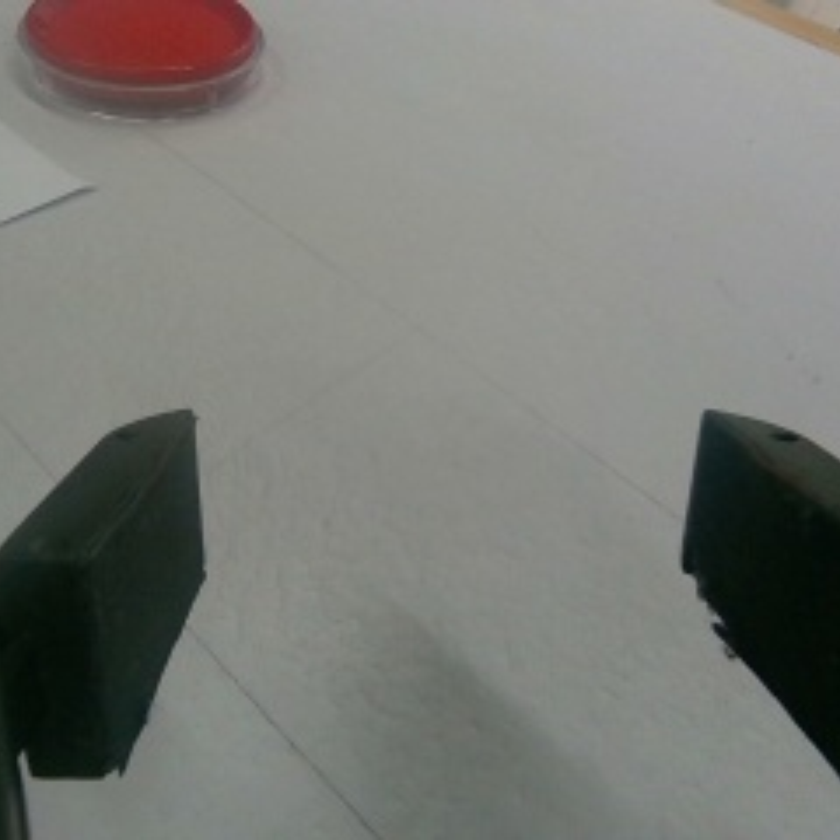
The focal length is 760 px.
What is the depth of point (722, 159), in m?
0.27
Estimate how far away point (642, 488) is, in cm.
16.8
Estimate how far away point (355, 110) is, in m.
0.26
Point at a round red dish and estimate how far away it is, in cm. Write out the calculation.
Position in the image: (134, 57)
Edge pixels: (29, 57), (257, 57)
Apparent size = 257 - 29 = 228 px
Actual size ≈ 7.1 cm
Depth = focal length · actual size / apparent size = 760 · 7.1 / 228 = 23.7 cm
